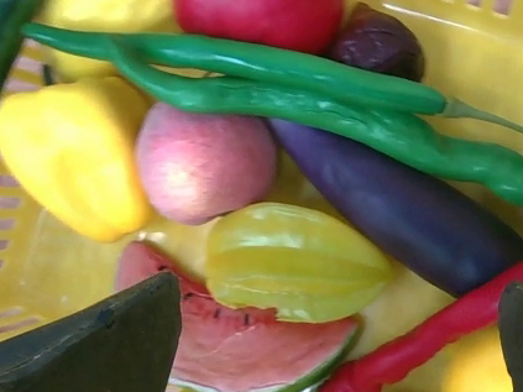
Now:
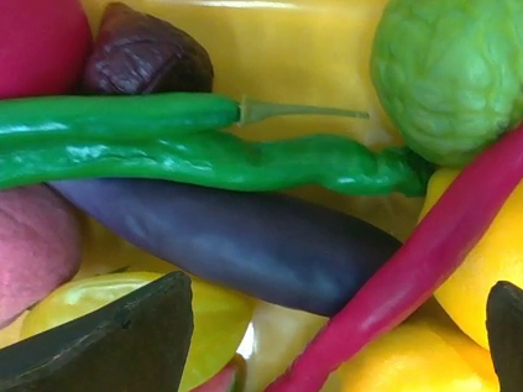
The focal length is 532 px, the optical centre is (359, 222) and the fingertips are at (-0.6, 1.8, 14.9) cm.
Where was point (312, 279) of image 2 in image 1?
[456, 259]
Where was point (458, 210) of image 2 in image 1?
out of view
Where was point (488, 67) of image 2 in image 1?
out of view
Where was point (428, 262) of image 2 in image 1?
out of view
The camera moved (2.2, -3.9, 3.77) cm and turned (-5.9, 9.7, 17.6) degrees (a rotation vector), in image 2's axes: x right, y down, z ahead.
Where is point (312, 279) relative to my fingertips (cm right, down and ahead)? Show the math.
Same point in image 1: (456, 259)
Lens distortion: small
Corrected for the turn = (456, 259) rotated by (5.9, -9.7, -17.6) degrees = (364, 188)
Disparity in y = 188 - 279 = -91 px
Pixels from centre = 188 - 222 = -34 px
Depth = (focal length * move down - pixels from centre * move ahead) / disparity = (532 * (-3.9) - (-34) * 3.77) / (-91) = (-2074.8 - (-128.18)) / (-91) = -1946.62 / (-91) = 21.4 cm
Right of the camera = (x - centre x) * depth / focal length = (312 - 359) * 21.4 / 532 = -1.9 cm
Down from the camera = (y - centre y) * depth / focal length = (279 - 222) * 21.4 / 532 = 2.3 cm
From the fingertips = (right, down, depth) - fingertips = (-1.9, 2.3, 21.4) - (-0.6, 1.8, 14.9) = (-1.3, 0.5, 6.5) cm
Between the fingers? no
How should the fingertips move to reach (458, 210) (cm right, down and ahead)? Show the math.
Same point in image 1: out of view, so can't triangulate
Depth by eye: about 18.2 cm
Right of the camera = (x - centre x) * depth / focal length = (458 - 359) * 18.2 / 532 = 3.4 cm
Down from the camera = (y - centre y) * depth / focal length = (210 - 222) * 18.2 / 532 = -0.4 cm
From the fingertips = (right, down, depth) - fingertips = (3.4, -0.4, 18.2) - (-0.6, 1.8, 14.9) = (4.0, -2.2, 3.3) cm
Between the fingers? no
